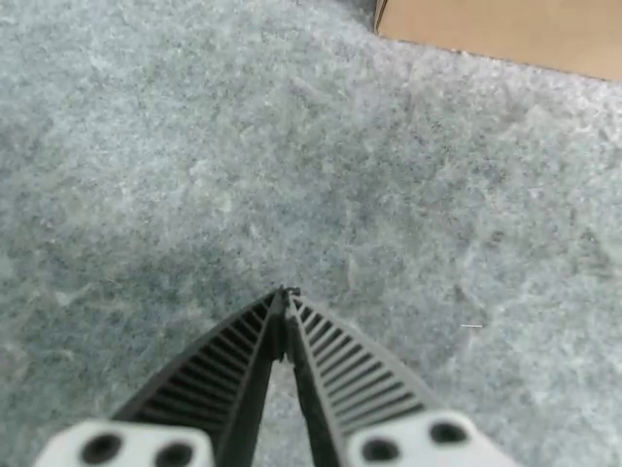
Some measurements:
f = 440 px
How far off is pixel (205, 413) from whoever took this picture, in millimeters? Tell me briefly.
From the viewpoint of this photo, pixel (205, 413) is 84 mm away.

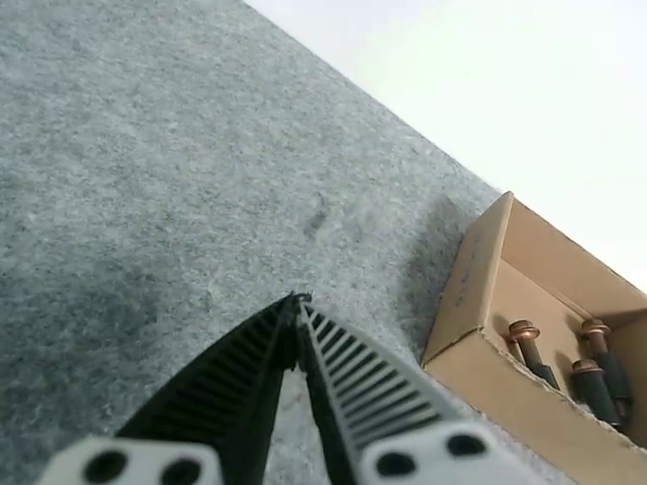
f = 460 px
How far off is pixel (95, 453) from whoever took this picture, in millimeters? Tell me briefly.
From the viewpoint of this photo, pixel (95, 453) is 72 mm away.

